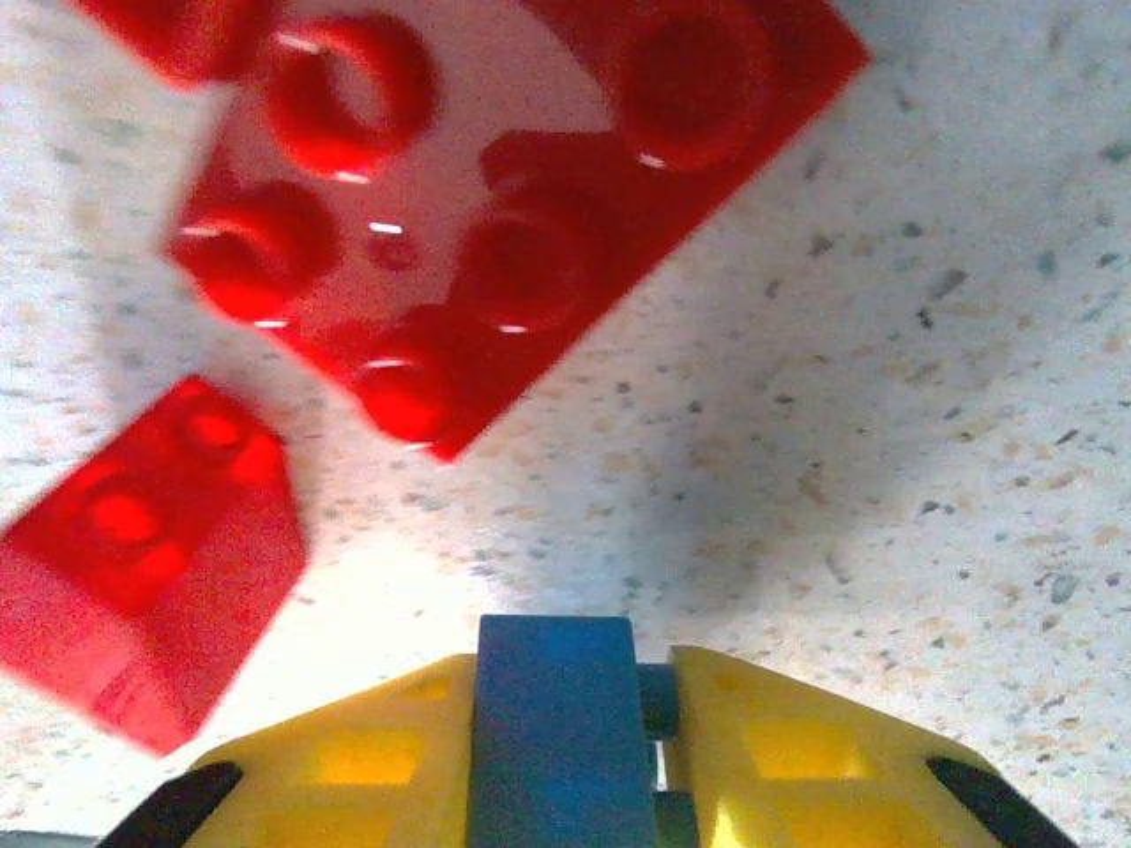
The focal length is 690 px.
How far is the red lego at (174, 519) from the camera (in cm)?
8.3
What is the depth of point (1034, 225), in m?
0.06
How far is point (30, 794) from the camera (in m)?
0.21
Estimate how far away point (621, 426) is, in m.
0.08
